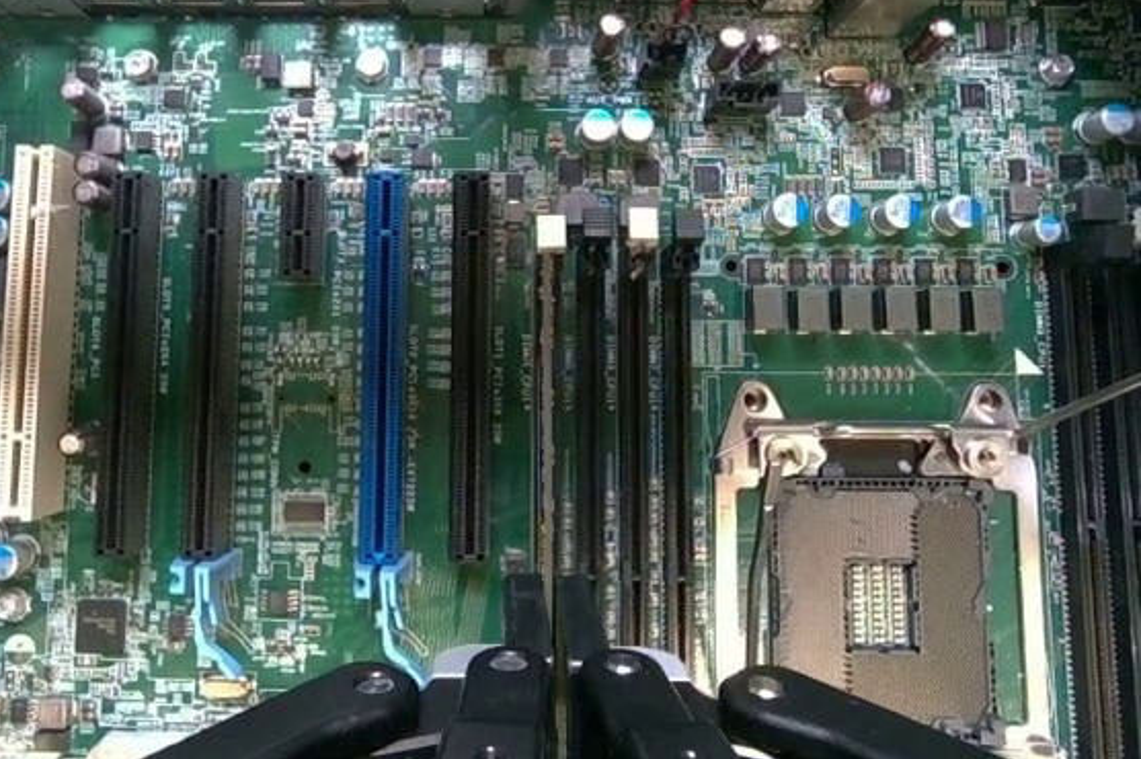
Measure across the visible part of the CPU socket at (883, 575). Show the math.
Actual size ≈ 7.7 cm
Edge pixels: (714, 574), (1043, 577)
Apparent size = √((1043 - 714)² + (577 - 574)²) = 329 px
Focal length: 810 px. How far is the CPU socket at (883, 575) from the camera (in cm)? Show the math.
Depth = focal length × actual size / apparent size = 810 × 7.7 / 329 = 19.0 cm
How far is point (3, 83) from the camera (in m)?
0.203
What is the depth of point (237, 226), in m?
0.196
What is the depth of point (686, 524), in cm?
18.8
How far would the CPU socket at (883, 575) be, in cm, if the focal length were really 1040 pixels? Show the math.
Depth = focal length × actual size / apparent size = 1040 × 7.7 / 329 = 24.3 cm
